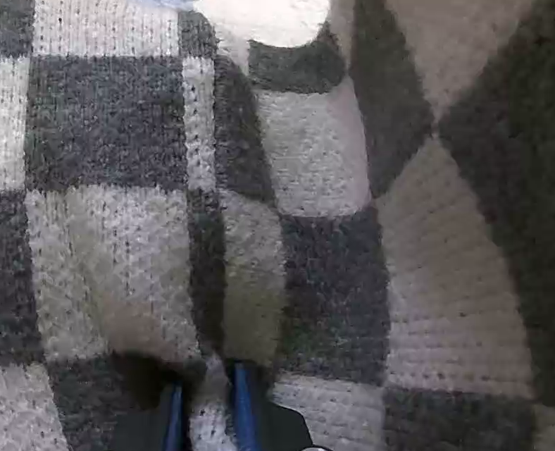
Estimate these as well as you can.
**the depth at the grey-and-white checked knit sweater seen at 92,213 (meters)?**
About 0.105 m.

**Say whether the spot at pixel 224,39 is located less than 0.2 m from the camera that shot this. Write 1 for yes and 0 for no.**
1

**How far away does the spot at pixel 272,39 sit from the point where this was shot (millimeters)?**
About 143 mm.

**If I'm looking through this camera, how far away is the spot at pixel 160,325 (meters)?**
About 0.104 m.

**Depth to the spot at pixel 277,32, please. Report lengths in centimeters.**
About 14.4 cm.

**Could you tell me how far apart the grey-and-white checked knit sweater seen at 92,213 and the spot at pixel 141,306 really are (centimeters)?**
About 2.8 cm.

